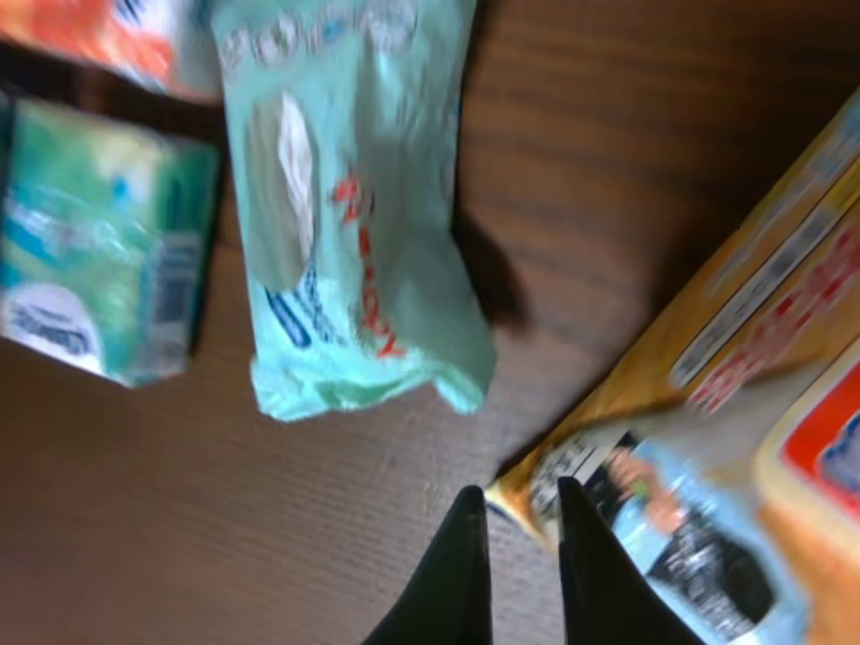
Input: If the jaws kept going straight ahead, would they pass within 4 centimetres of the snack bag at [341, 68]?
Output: no
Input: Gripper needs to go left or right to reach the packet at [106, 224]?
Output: left
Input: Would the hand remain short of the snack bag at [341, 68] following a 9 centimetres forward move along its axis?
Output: no
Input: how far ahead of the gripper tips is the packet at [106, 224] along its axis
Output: 8.7 centimetres
